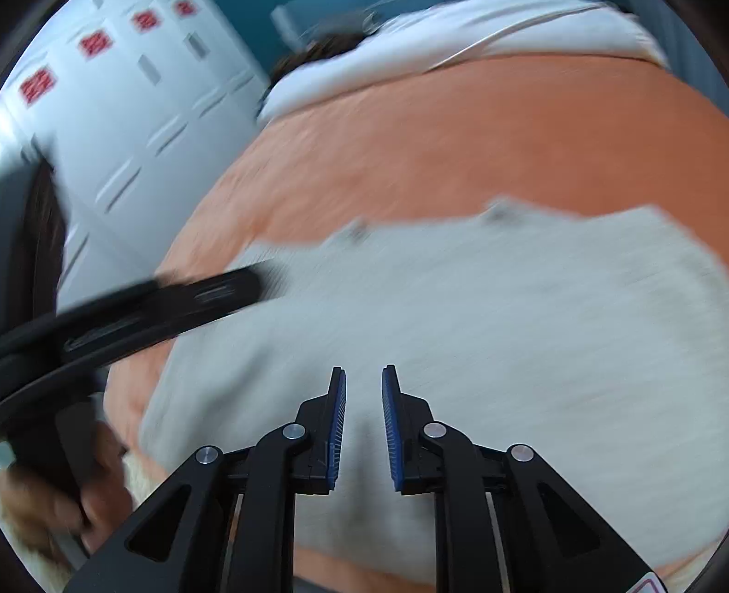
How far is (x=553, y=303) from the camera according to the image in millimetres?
169

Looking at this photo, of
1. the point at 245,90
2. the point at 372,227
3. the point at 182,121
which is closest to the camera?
the point at 372,227

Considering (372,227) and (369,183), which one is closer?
(372,227)

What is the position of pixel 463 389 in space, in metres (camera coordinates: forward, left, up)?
(0.168, -0.063, -0.059)

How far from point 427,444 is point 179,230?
146.2 cm

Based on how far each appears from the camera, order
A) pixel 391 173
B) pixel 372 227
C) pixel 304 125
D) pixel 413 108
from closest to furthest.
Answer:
pixel 372 227
pixel 391 173
pixel 413 108
pixel 304 125

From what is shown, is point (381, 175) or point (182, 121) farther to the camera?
point (182, 121)

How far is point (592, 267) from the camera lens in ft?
0.543

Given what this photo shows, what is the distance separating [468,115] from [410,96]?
0.231 m

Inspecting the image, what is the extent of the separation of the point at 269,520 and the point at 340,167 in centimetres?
46.4

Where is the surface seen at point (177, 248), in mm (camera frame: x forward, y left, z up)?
(587, 456, 123)

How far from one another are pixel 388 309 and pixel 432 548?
0.178 meters

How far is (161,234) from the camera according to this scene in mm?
1064

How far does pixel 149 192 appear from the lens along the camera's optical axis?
990 millimetres

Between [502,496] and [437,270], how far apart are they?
0.188m

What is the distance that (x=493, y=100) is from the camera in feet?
1.291

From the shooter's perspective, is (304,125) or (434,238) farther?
(304,125)

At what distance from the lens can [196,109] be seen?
114.3 centimetres

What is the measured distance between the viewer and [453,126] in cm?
37.8

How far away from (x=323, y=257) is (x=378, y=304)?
9.7 cm

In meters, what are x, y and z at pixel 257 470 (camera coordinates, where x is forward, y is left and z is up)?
(0.062, 0.028, -0.045)

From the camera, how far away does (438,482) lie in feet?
0.209

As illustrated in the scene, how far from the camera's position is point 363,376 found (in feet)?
0.664
